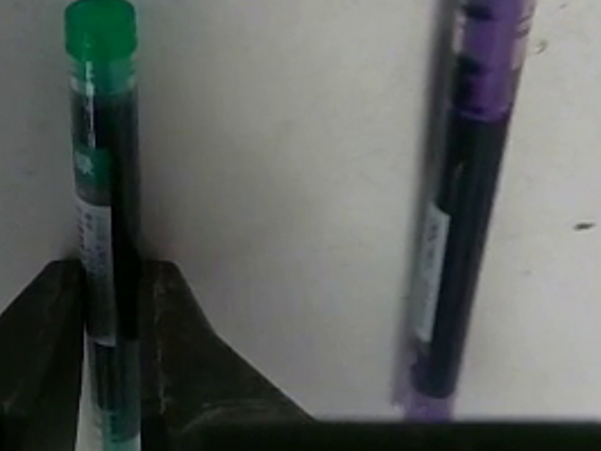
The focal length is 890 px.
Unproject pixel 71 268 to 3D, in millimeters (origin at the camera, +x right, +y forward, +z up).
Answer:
(-35, 135, -7)

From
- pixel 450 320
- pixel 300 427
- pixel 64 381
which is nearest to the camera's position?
pixel 300 427

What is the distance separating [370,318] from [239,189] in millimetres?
40

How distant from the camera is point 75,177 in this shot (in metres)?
0.130

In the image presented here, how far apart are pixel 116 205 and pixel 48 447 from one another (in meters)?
0.041

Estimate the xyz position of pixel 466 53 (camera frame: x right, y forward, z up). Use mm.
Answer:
(22, 126, 24)

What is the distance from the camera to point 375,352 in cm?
17.2

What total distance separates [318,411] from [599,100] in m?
0.080

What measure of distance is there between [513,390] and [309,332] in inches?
1.88

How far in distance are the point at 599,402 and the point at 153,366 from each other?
0.127m

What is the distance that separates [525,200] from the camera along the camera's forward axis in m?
0.154

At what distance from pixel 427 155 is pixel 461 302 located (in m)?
0.030

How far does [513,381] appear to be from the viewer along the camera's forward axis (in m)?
0.186

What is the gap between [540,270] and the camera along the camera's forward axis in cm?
16.6

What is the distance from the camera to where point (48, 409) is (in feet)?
0.332

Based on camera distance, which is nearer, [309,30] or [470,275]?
[309,30]

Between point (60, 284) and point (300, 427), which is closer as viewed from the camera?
point (300, 427)

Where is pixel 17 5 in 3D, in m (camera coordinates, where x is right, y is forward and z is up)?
(-0.037, 0.112, 0.029)

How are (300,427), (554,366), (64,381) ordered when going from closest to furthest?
(300,427) → (64,381) → (554,366)

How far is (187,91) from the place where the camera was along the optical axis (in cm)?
12.7

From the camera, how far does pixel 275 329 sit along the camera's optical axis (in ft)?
0.537

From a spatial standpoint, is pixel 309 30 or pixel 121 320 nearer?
pixel 309 30

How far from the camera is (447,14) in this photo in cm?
12.5
